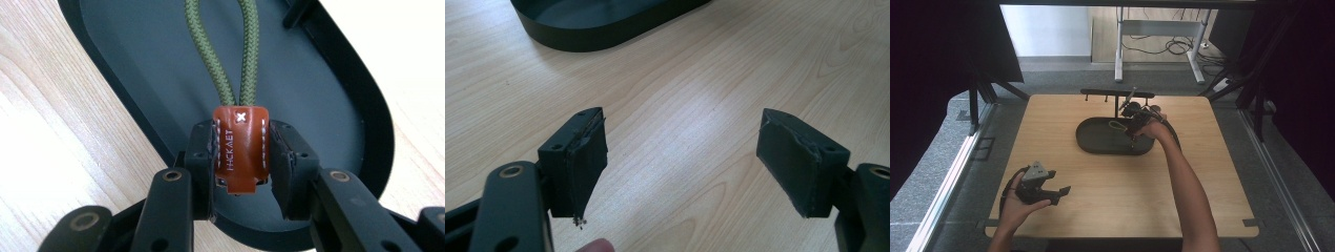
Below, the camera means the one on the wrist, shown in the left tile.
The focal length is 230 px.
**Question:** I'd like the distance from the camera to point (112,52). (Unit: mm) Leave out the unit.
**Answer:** 183

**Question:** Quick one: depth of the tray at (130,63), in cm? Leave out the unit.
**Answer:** 18.3

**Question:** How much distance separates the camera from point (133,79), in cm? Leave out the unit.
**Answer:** 18.3

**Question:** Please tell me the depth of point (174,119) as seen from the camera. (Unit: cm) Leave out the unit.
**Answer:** 18.3

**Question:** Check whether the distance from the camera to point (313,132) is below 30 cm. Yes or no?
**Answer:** yes

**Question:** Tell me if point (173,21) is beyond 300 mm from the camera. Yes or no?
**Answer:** no

